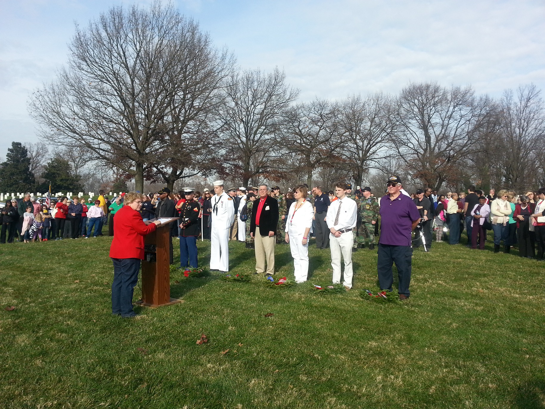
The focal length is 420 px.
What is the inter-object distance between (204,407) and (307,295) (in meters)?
4.23

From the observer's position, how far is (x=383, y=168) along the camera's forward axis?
45094 millimetres

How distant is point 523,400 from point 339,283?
4.88 m

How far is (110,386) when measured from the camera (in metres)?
4.20

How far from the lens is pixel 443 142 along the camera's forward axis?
45312mm

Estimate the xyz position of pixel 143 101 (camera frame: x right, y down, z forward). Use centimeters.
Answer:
(-812, -649, 2628)

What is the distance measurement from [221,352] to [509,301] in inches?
219

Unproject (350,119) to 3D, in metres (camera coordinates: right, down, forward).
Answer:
(8.00, -8.72, 42.88)

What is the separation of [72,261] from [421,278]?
9.37 meters

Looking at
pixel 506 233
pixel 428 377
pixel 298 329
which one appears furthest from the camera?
pixel 506 233

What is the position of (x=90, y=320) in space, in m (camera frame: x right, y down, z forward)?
(-2.75, 1.75, 6.34)

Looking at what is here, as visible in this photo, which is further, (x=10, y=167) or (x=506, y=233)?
(x=10, y=167)

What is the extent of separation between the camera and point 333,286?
26.9ft

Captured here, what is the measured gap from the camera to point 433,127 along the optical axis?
45.3m

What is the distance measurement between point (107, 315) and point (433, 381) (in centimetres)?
480

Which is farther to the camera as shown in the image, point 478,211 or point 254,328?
point 478,211

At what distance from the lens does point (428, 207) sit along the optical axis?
1413 centimetres

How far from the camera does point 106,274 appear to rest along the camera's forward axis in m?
9.98

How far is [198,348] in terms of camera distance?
520 cm

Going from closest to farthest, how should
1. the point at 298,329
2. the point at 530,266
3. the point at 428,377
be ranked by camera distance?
the point at 428,377 < the point at 298,329 < the point at 530,266

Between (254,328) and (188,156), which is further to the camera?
(188,156)

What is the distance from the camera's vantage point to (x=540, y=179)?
4641cm

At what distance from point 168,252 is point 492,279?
7.28 metres
